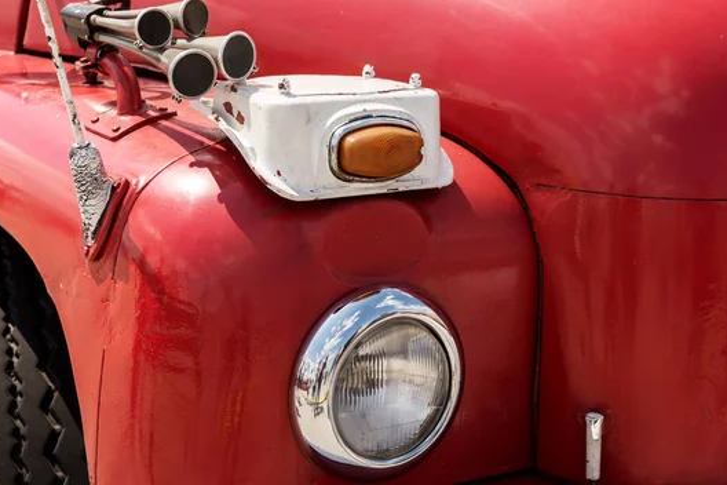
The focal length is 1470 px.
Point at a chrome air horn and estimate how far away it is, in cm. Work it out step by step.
Location: (161, 43)
Edges: (62, 8), (255, 68)
Size in pixels = √((255 − 62)² + (68 − 8)²) = 202 px
Actual size ≈ 25.5 cm
Depth = focal length × actual size ÷ size in pixels = 1470 × 25.5 ÷ 202 = 185.6 cm
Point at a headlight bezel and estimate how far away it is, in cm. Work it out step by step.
Location: (339, 352)
Edges: (314, 456), (411, 292)
Size in pixels = √((411 − 314)² + (456 − 292)²) = 191 px
Actual size ≈ 22.6 cm
Depth = focal length × actual size ÷ size in pixels = 1470 × 22.6 ÷ 191 = 173.9 cm
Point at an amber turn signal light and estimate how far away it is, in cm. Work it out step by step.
Location: (379, 152)
Edges: (338, 156), (422, 148)
Size in pixels = √((422 − 338)² + (156 − 148)²) = 84 px
Actual size ≈ 10.1 cm
Depth = focal length × actual size ÷ size in pixels = 1470 × 10.1 ÷ 84 = 176.8 cm
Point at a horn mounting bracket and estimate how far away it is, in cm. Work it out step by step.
Location: (124, 95)
Edges: (92, 46), (134, 130)
Size in pixels = √((134 − 92)² + (130 − 46)²) = 94 px
Actual size ≈ 12.8 cm
Depth = focal length × actual size ÷ size in pixels = 1470 × 12.8 ÷ 94 = 200.2 cm
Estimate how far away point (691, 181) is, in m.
1.858
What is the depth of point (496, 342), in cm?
190.7
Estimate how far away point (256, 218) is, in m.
1.749
